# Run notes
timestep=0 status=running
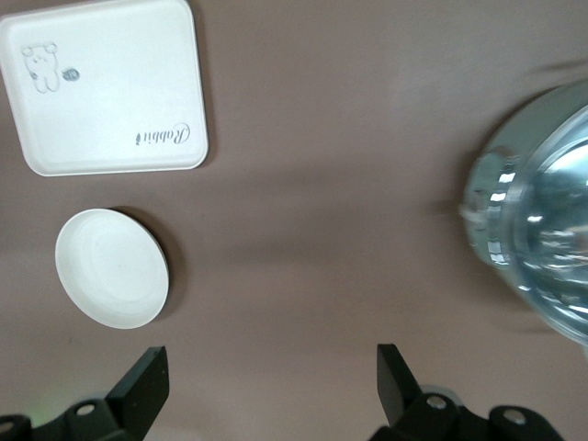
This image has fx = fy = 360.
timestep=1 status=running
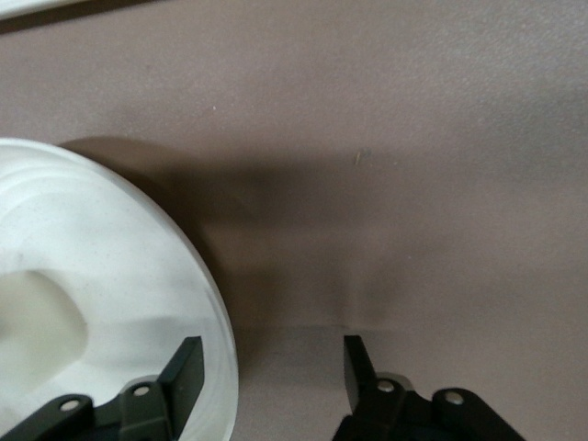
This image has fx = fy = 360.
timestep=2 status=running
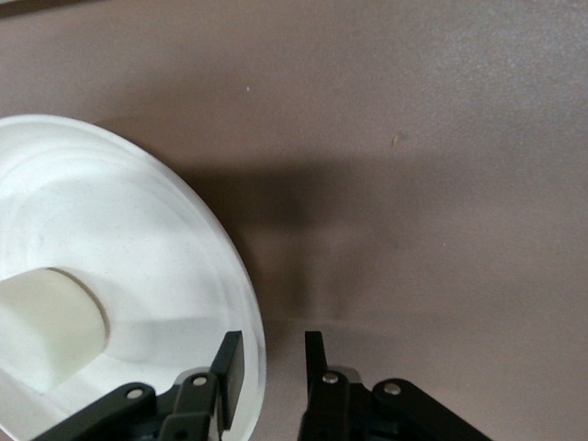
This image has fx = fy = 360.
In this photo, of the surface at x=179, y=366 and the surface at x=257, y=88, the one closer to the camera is the surface at x=257, y=88.
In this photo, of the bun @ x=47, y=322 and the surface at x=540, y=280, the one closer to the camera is the surface at x=540, y=280.
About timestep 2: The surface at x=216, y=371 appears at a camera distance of 12.6 cm.
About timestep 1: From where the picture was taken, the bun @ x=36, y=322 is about 20.3 cm away.
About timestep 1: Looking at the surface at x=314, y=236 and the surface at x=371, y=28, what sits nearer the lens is the surface at x=371, y=28.
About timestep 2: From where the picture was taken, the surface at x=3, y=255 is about 20.6 cm away.
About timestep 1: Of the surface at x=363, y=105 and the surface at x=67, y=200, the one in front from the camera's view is the surface at x=363, y=105.
